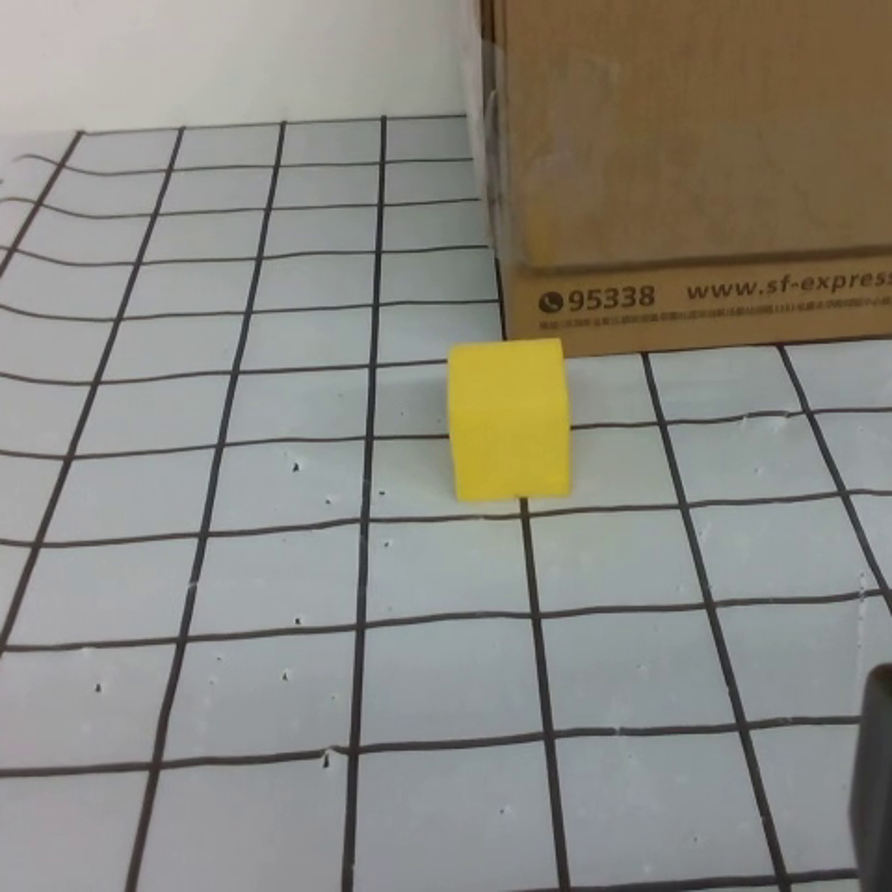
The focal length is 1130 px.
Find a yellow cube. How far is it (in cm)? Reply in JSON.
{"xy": [510, 419], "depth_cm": 33.0}
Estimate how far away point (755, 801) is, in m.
0.270
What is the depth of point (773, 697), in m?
0.292
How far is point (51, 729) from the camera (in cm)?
29.1
